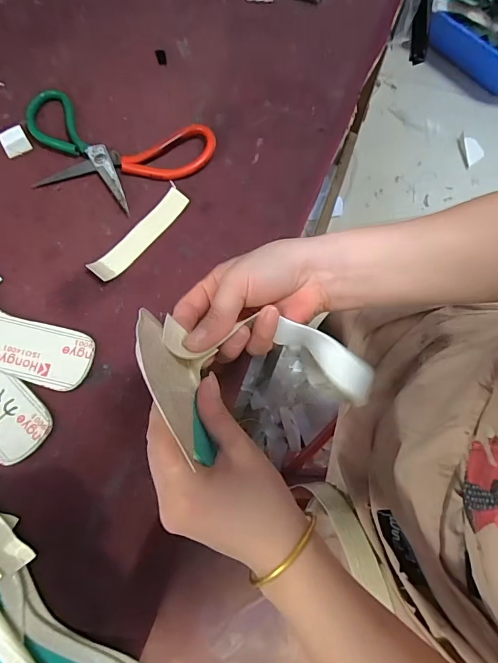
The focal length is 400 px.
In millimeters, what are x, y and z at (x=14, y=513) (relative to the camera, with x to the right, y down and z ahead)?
(-184, 142, 317)

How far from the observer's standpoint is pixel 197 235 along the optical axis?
40.3 centimetres

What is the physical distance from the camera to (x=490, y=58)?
126.8cm

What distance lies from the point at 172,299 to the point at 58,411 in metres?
0.141

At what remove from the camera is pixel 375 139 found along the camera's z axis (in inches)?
50.87

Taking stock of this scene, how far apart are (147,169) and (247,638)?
1.516 ft

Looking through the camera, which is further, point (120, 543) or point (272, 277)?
point (120, 543)

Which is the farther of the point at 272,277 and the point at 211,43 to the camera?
the point at 211,43

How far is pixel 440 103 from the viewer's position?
1.304m

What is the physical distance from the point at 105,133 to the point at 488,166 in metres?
1.244

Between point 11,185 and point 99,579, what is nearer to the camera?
point 99,579

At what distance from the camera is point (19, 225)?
1.366 ft

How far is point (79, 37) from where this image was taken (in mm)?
499

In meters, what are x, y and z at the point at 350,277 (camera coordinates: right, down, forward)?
(0.071, -0.038, 0.283)

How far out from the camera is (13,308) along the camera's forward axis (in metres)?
0.382

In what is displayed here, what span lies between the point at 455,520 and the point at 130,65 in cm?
57.7

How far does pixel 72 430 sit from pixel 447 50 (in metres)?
1.543

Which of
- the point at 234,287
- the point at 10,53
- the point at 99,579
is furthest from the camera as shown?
the point at 10,53

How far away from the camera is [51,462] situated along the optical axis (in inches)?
13.34

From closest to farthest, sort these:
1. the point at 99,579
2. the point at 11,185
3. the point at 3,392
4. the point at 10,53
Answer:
the point at 99,579 < the point at 3,392 < the point at 11,185 < the point at 10,53

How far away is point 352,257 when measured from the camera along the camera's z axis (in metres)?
0.280

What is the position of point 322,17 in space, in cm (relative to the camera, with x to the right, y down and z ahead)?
(9.1, -39.0, 50.2)

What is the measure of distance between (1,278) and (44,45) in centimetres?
31.5
